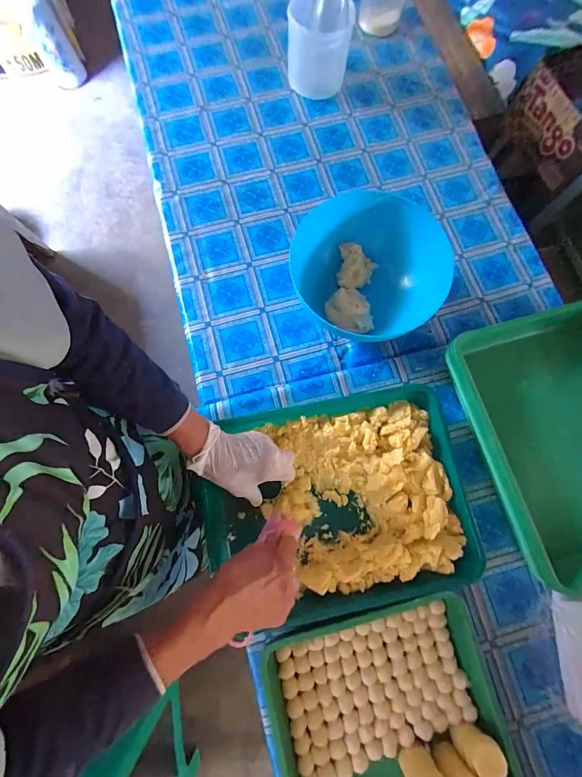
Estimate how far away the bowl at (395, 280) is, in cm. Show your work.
Opposite edges: (289, 265), (455, 265)
Real span ≈ 28.1 cm
Apparent span = 455 - 289 = 166 px
Focal length ≈ 330 px
Distance from the camera = focal length * real span / apparent span = 330 * 28.1 / 166 = 55.9 cm
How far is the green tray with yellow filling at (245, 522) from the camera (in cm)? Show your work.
Opposite edges: (207, 547), (461, 481)
Real span ≈ 37.0 cm
Apparent span = sqrt((461 - 207)^2 + (547 - 481)^2) = 262 px
Distance from the camera = focal length * real span / apparent span = 330 * 37.0 / 262 = 46.6 cm
